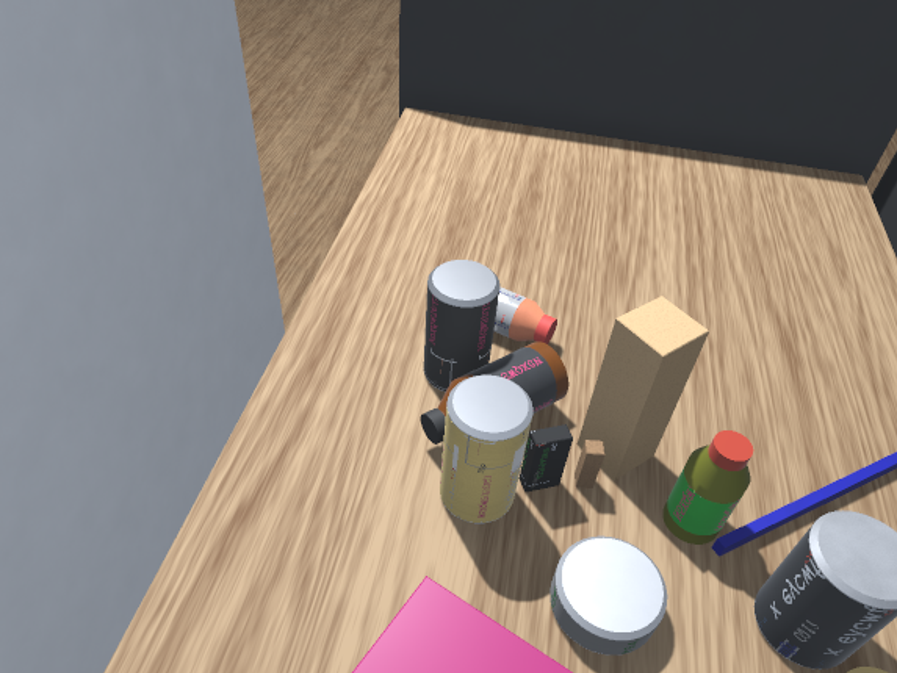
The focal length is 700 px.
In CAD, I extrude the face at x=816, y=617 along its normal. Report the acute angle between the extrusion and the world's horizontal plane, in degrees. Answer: 0°
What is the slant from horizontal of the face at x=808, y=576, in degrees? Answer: 90°
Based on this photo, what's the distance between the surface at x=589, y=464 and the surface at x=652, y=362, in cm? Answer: 12 cm
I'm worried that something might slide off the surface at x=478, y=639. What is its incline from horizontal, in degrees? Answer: 0°
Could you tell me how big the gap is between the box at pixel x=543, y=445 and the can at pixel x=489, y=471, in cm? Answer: 1 cm
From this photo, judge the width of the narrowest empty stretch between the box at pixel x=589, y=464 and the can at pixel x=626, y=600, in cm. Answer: 7 cm
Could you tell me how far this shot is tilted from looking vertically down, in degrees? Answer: 47°
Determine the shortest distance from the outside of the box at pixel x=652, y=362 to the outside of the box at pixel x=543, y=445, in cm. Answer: 4 cm
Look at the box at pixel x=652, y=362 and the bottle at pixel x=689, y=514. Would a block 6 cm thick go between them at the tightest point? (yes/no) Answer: No
